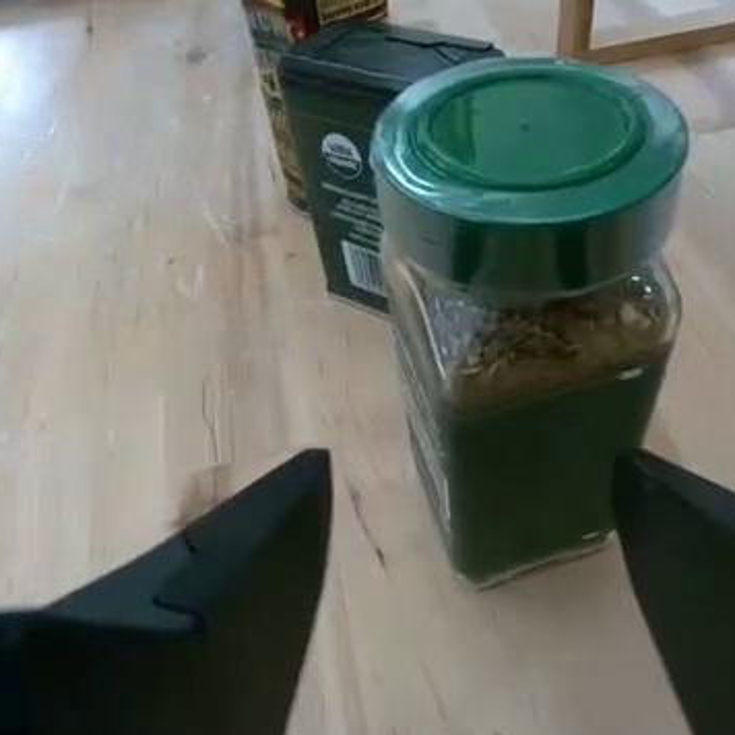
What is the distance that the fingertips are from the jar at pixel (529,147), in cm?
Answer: About 5.2 centimetres.
